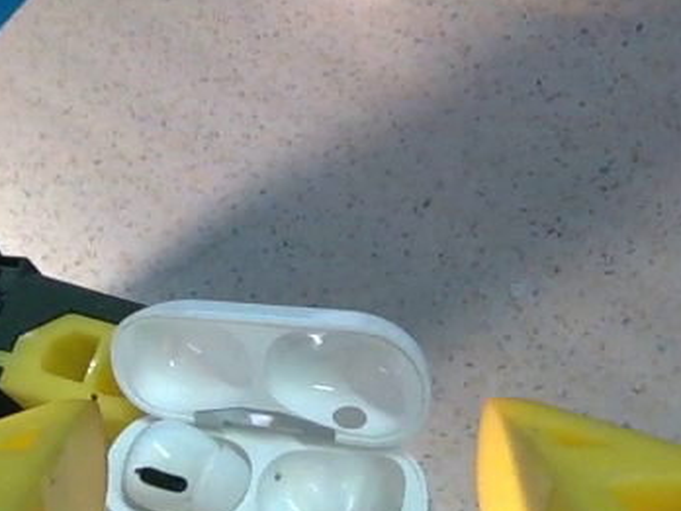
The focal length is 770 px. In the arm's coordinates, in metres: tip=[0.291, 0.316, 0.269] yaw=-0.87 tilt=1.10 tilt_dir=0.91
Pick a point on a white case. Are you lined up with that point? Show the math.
White case: at (317, 392)
Going straight down, the gripper lands at: (384, 497)
Error right in the image ≈ -0.008 m
Error up in the image ≈ 0.016 m
Image right, in the arm's axes = (cos(yaw), sin(yaw)) = (cos(-0.87), sin(-0.87)) = (0.645, -0.764)
Image up, in the arm's axes = (-sin(yaw), cos(yaw)) = (0.764, 0.645)
Move = error right · image right + error up · image up = -0.008 · (0.645, -0.764) + 0.016 · (0.764, 0.645) = (0.007, 0.016) m
New position = tip + move = (0.291, 0.316) + (0.007, 0.016) = (0.298, 0.332) m
Distance to move = √(0.007² + 0.016²) = 0.017 m
Lined up (within 0.02 m)? 0.017 < 0.02, so yes
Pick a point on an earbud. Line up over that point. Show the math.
Earbud: at (182, 470)
Going straight down, the gripper lands at: (384, 497)
Error right in the image ≈ -0.031 m
Error up in the image ≈ 0.005 m
Image right, in the arm's axes = (cos(yaw), sin(yaw)) = (cos(-0.87), sin(-0.87)) = (0.645, -0.764)
Image up, in the arm's axes = (-sin(yaw), cos(yaw)) = (0.764, 0.645)
Move = error right · image right + error up · image up = -0.031 · (0.645, -0.764) + 0.005 · (0.764, 0.645) = (-0.016, 0.027) m
New position = tip + move = (0.291, 0.316) + (-0.016, 0.027) = (0.275, 0.343) m
Distance to move = √((-0.016)² + 0.027²) = 0.031 m
Already lined up (within 0.02 m)? 0.031 ≥ 0.02, so no
